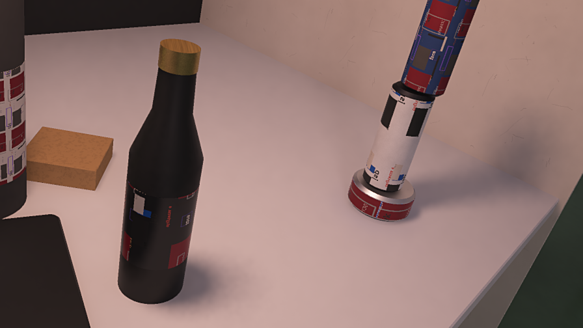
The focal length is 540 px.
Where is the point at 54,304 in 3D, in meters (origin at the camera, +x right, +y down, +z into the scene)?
(-0.195, 0.116, 0.444)

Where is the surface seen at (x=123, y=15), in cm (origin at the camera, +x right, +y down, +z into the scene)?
(-34.5, -30.5, 110.7)

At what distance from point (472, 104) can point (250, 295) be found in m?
0.57

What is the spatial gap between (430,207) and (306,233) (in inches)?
8.42

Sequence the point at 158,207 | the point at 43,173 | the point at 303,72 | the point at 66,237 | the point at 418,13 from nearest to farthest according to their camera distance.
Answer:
1. the point at 158,207
2. the point at 66,237
3. the point at 43,173
4. the point at 418,13
5. the point at 303,72

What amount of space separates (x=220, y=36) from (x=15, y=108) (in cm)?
76.5

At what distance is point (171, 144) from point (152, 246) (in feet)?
0.31

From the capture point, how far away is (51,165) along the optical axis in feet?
1.94

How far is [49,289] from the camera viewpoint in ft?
1.50

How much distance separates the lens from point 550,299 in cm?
167.5

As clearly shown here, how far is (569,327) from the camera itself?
1.58m

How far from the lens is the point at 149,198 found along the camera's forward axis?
16.89 inches

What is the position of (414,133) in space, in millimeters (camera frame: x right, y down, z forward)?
(146, -36, 644)

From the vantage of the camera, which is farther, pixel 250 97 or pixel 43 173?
pixel 250 97

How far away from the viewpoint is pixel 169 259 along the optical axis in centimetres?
46.5

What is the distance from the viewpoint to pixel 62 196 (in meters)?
0.59

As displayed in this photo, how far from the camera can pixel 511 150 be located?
2.941 feet

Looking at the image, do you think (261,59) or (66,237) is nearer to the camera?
(66,237)

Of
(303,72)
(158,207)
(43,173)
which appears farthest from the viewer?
(303,72)

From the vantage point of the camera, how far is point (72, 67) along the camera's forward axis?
35.18 inches

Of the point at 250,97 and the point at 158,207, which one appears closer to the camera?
the point at 158,207

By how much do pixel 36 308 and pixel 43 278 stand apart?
0.04 m

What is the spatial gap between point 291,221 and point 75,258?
0.24 metres
